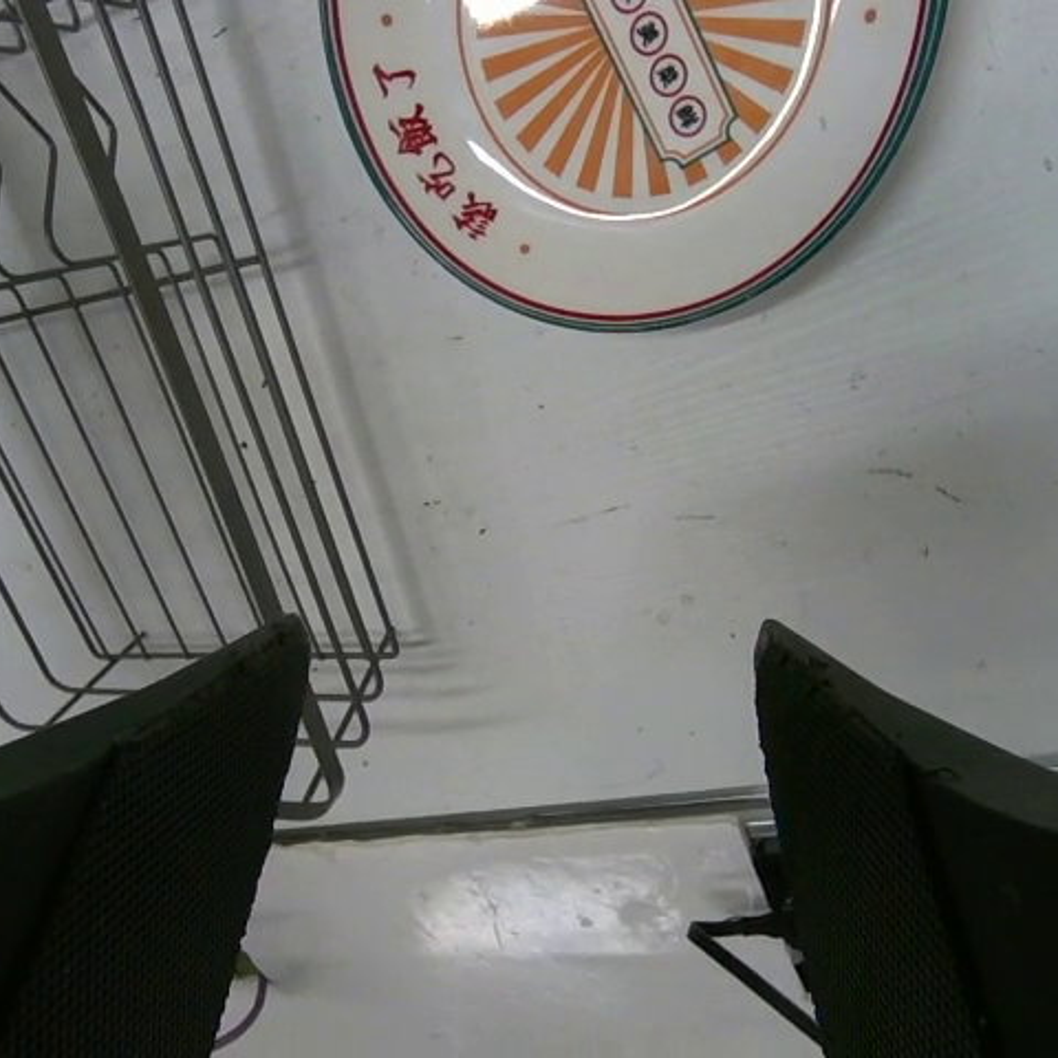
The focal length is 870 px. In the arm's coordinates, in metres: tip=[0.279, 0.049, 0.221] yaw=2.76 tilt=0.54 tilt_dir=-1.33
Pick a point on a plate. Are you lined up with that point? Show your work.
Plate: at (611, 164)
Going straight down, the gripper lands at: (733, 353)
Error right in the image ≈ -0.046 m
Error up in the image ≈ 0.067 m
Image right, in the arm's axes = (cos(yaw), sin(yaw)) = (cos(2.76), sin(2.76)) = (-0.928, 0.372)
Image up, in the arm's axes = (-sin(yaw), cos(yaw)) = (-0.372, -0.928)
Move = error right · image right + error up · image up = -0.046 · (-0.928, 0.372) + 0.067 · (-0.372, -0.928) = (0.018, -0.079) m
New position = tip + move = (0.279, 0.049) + (0.018, -0.079) = (0.297, -0.030) m
Distance to move = √(0.018² + (-0.079)²) = 0.081 m
Lined up (within 0.02 m)? 0.081 ≥ 0.02, so no
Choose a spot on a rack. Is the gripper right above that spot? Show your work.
Rack: at (106, 490)
Going straight down, the gripper lands at: (733, 353)
Error right in the image ≈ -0.332 m
Error up in the image ≈ -0.103 m
Image right, in the arm's axes = (cos(yaw), sin(yaw)) = (cos(2.76), sin(2.76)) = (-0.928, 0.372)
Image up, in the arm's axes = (-sin(yaw), cos(yaw)) = (-0.372, -0.928)
Move = error right · image right + error up · image up = -0.332 · (-0.928, 0.372) + (-0.103) · (-0.372, -0.928) = (0.346, -0.028) m
New position = tip + move = (0.279, 0.049) + (0.346, -0.028) = (0.625, 0.021) m
Distance to move = √(0.346² + (-0.028)²) = 0.347 m
Lined up (within 0.02 m)? 0.347 ≥ 0.02, so no
